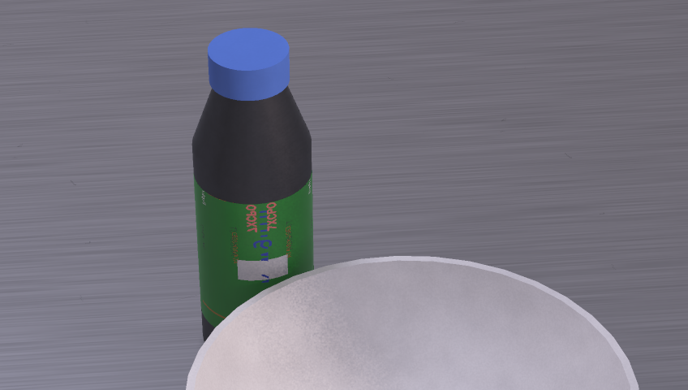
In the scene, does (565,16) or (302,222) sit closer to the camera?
(302,222)

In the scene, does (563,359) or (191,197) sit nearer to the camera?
(563,359)

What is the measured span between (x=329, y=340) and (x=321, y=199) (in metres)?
0.127

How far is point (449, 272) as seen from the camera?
0.821 metres

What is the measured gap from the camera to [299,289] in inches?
32.03

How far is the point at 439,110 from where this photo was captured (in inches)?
39.02

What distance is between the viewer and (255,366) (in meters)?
0.799

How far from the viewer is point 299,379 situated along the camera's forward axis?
0.810 meters

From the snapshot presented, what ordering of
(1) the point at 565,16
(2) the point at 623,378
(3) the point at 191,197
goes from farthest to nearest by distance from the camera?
(1) the point at 565,16, (3) the point at 191,197, (2) the point at 623,378

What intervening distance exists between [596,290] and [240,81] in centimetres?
19.5

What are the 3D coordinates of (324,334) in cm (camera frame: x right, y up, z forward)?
(-0.7, -5.3, 81.8)

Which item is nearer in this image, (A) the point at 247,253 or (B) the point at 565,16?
(A) the point at 247,253

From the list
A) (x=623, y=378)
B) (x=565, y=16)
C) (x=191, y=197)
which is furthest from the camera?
(x=565, y=16)

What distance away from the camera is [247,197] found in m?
0.793

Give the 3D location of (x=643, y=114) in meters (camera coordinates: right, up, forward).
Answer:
(0.139, 0.037, 0.987)

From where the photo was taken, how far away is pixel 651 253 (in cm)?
90.0

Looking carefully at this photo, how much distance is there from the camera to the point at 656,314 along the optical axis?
86.7 centimetres

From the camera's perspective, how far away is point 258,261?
810 mm

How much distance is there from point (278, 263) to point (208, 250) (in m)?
0.028

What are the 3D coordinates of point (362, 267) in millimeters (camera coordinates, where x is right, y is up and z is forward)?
(7, -28, 821)

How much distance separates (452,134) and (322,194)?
2.97 inches

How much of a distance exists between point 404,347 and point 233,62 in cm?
13.4

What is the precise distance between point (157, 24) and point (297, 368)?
11.67 inches
